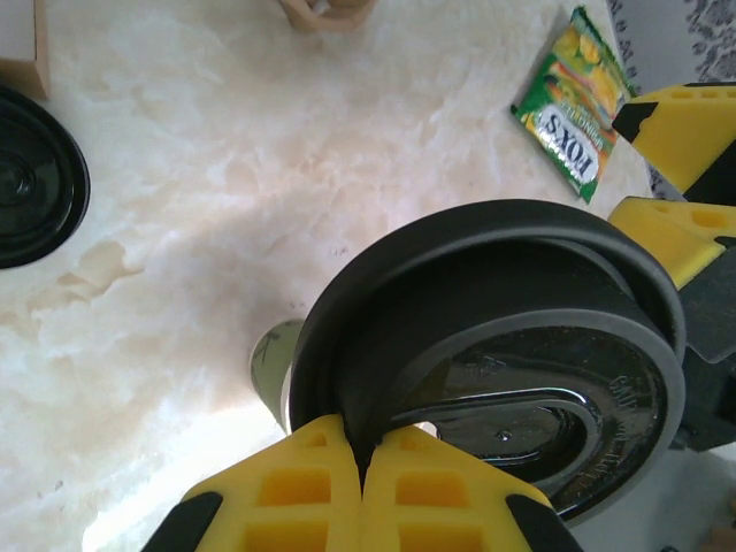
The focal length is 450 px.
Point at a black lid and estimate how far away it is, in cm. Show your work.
Position in the image: (44, 178)
Edge pixels: (44, 110), (44, 255)
Apparent size = 255 - 110 = 145 px
Actual size ≈ 7.1 cm
Distance = focal length × actual size / apparent size = 450 × 7.1 / 145 = 22.0 cm
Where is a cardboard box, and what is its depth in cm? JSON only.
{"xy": [24, 43], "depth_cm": 23.1}
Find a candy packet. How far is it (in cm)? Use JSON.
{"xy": [579, 91], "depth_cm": 45.0}
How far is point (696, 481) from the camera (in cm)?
64.1
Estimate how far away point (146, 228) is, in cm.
28.2
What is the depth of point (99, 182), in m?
0.268
